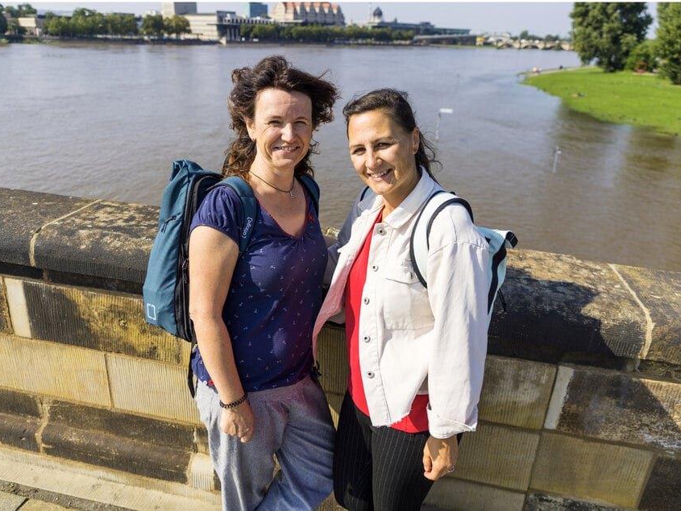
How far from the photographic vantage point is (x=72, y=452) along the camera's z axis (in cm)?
240

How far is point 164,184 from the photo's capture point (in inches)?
539

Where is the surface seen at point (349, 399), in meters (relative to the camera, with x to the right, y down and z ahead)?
(0.03, 0.45, 1.82)

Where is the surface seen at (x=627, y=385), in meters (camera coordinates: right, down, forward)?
(0.87, 0.40, 1.79)

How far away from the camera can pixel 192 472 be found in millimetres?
2280

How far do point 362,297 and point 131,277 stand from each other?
87cm

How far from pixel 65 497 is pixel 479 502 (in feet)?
5.28

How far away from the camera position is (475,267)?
138 cm

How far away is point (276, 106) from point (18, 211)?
4.18 feet

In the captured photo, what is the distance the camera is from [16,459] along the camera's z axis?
2.48 meters

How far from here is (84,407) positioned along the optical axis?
7.81 feet

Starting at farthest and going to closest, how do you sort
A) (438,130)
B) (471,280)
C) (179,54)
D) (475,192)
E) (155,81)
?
(179,54)
(155,81)
(438,130)
(475,192)
(471,280)

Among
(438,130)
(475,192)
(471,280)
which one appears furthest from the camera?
(438,130)

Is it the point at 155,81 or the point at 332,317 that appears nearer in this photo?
the point at 332,317

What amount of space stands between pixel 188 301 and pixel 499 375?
1.00 meters

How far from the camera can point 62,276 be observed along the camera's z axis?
2130 mm

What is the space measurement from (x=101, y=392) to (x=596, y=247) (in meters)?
11.6

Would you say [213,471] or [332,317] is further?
[213,471]

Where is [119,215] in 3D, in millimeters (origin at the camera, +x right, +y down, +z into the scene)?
(-891, -161, 2321)

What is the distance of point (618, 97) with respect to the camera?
33858mm

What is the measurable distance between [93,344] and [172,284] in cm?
78

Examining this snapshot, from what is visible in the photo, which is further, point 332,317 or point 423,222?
point 332,317

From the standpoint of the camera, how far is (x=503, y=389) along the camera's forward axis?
1895 mm
